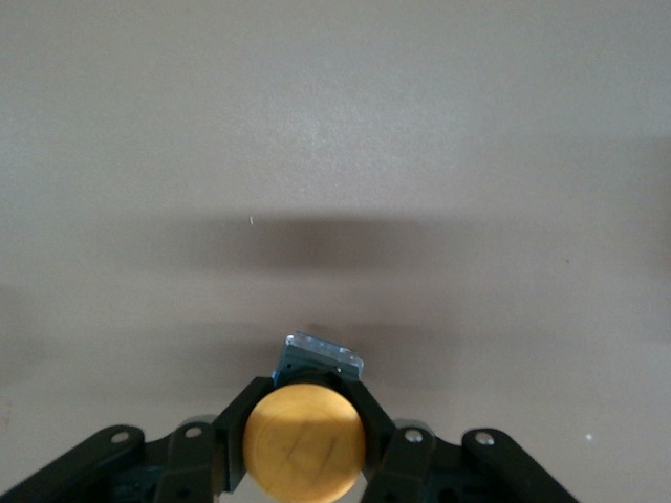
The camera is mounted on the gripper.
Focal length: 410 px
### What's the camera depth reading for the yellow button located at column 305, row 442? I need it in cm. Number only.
12.2

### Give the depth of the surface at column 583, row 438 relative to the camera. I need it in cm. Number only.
23.4

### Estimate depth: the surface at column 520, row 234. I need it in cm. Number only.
21.6

